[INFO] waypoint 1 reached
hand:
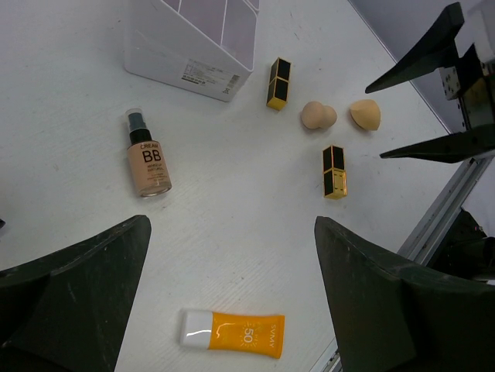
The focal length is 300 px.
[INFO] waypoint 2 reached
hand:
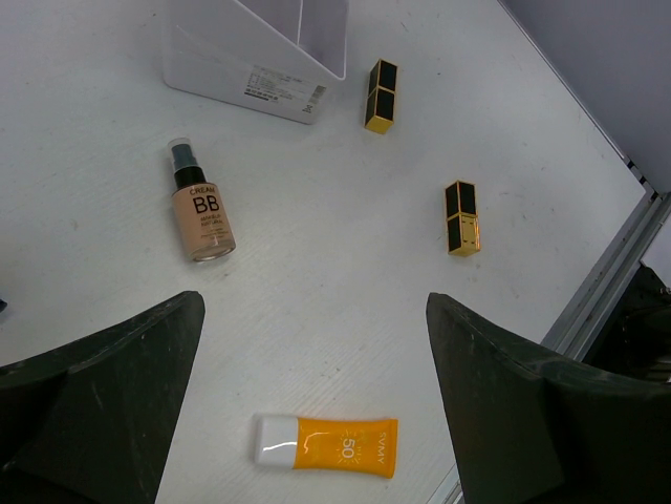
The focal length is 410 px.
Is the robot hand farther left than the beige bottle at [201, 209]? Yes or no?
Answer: No
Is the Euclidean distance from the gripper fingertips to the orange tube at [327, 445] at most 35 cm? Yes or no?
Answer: Yes
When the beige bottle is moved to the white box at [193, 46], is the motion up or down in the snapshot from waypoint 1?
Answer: up
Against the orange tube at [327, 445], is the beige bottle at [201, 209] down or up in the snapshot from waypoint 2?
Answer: up
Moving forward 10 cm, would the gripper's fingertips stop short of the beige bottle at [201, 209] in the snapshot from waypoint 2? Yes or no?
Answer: Yes
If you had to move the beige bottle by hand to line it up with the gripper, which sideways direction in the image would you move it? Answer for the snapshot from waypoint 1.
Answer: right
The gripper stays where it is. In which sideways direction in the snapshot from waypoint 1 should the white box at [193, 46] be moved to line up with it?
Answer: right
